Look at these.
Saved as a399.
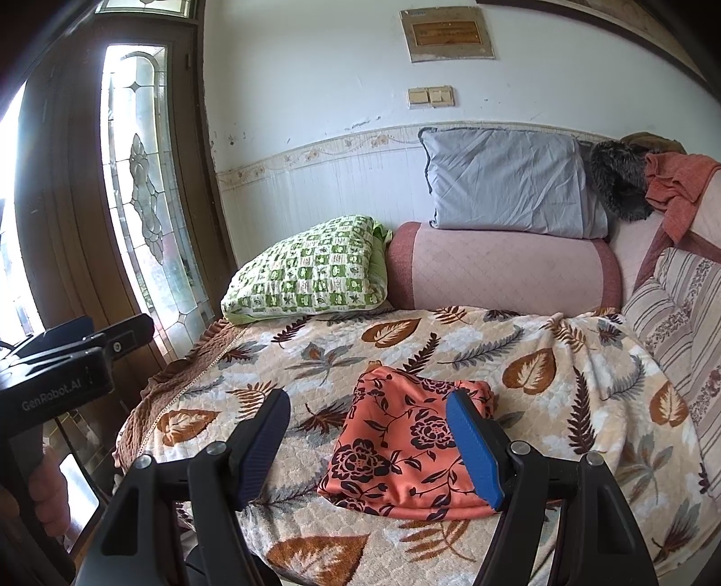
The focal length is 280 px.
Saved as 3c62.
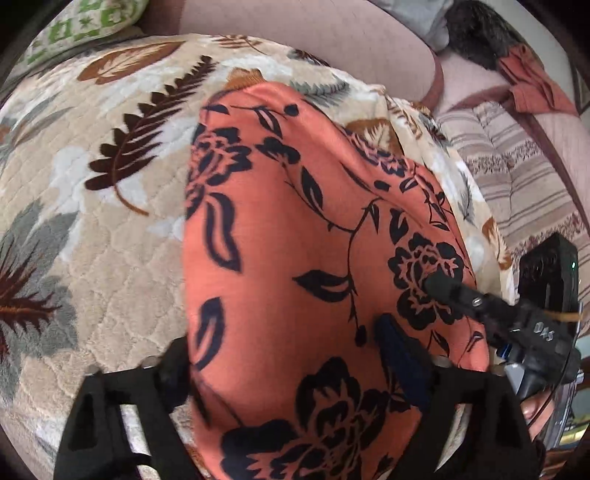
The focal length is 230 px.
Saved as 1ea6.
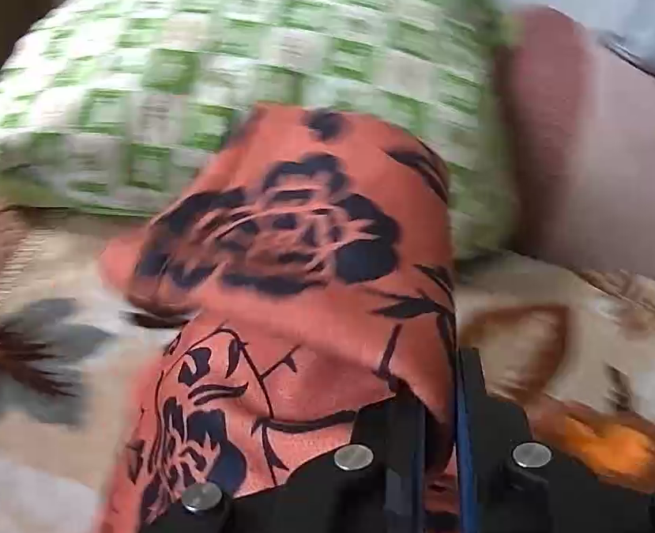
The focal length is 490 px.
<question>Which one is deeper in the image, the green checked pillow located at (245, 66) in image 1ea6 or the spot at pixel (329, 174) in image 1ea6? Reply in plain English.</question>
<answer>As for the spot at pixel (329, 174) in image 1ea6 and the green checked pillow located at (245, 66) in image 1ea6, the farther away is the green checked pillow located at (245, 66) in image 1ea6.</answer>
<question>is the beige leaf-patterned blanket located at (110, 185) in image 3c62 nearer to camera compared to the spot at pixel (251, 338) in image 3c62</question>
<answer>no</answer>
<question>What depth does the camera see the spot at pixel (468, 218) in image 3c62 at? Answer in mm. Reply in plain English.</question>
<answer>From where the picture was taken, the spot at pixel (468, 218) in image 3c62 is about 293 mm away.</answer>
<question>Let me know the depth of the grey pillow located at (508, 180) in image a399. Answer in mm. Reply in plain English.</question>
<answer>Measured from the camera, the grey pillow located at (508, 180) in image a399 is 727 mm away.</answer>
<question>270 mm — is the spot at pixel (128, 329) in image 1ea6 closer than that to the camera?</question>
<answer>no</answer>
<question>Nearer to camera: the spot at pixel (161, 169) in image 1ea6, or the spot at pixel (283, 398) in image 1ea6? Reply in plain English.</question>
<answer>In the depth comparison of the spot at pixel (161, 169) in image 1ea6 and the spot at pixel (283, 398) in image 1ea6, the closer one is the spot at pixel (283, 398) in image 1ea6.</answer>
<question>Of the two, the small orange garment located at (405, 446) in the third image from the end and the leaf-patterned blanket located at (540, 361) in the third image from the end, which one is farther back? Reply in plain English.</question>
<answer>Of the small orange garment located at (405, 446) in the third image from the end and the leaf-patterned blanket located at (540, 361) in the third image from the end, the more distant from the viewpoint is the leaf-patterned blanket.</answer>
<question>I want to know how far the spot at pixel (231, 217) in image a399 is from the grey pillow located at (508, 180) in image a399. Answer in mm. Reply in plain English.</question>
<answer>Measured in 3D, the distance from the spot at pixel (231, 217) in image a399 to the grey pillow located at (508, 180) in image a399 is 1262 mm.</answer>
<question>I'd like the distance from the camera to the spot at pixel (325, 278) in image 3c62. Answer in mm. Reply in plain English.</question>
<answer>The distance from the camera to the spot at pixel (325, 278) in image 3c62 is 93 mm.</answer>
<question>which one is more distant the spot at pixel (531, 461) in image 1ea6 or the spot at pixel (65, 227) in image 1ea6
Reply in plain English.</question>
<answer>Checking the spot at pixel (531, 461) in image 1ea6 against the spot at pixel (65, 227) in image 1ea6, the farther from the camera turns out to be the spot at pixel (65, 227) in image 1ea6.</answer>
